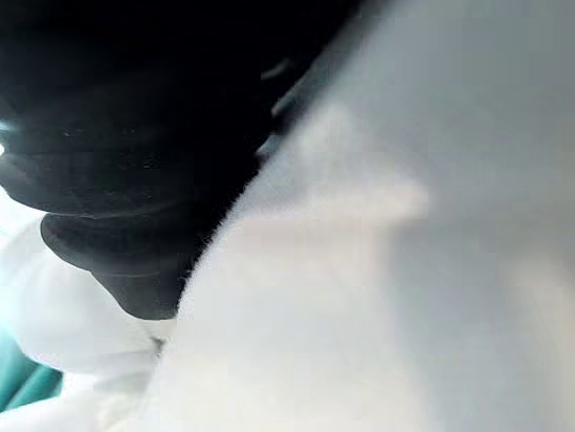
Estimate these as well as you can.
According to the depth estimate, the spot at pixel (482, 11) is 5.1 cm from the camera.
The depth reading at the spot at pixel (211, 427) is 5.6 cm.
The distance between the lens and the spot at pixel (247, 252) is 6.2 cm.
